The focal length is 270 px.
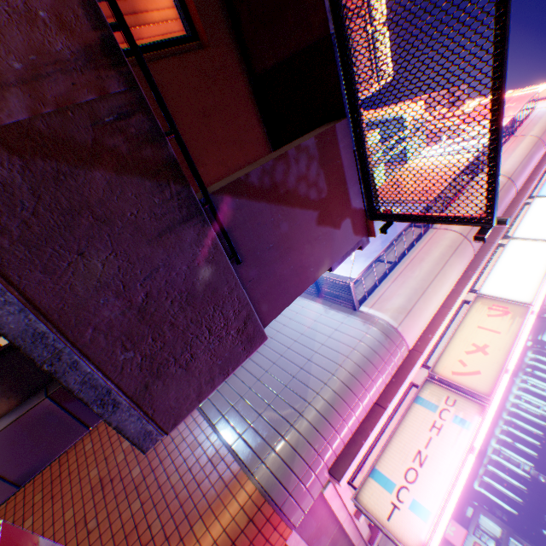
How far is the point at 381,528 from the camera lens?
16.6ft

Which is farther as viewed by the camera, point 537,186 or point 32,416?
point 537,186

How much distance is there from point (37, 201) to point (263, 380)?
614cm

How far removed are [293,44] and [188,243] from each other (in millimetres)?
2350

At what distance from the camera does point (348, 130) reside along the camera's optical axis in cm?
278

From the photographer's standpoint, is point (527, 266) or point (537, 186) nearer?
point (527, 266)

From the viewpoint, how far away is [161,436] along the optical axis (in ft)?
6.54

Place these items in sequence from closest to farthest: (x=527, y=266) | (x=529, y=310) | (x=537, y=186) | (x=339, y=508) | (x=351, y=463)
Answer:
1. (x=351, y=463)
2. (x=339, y=508)
3. (x=529, y=310)
4. (x=527, y=266)
5. (x=537, y=186)

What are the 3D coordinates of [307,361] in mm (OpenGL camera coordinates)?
(839, -2144, -6629)

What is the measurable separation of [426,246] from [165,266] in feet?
29.2

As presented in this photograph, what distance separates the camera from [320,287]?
8.19m

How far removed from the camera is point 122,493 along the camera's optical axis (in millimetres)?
5535

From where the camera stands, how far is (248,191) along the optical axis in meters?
2.17

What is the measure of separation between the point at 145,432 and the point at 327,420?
4.57 metres

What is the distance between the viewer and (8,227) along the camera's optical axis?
4.12ft

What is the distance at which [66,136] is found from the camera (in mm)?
1319

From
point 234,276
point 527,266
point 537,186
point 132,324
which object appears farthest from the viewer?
point 537,186

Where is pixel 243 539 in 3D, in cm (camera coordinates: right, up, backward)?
(-49, -440, -450)

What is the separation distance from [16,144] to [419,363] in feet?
25.5

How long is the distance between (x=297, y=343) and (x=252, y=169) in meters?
5.75

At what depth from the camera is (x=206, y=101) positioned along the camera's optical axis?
9.88ft

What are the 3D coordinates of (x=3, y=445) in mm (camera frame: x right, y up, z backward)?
(-2111, -1355, -2141)
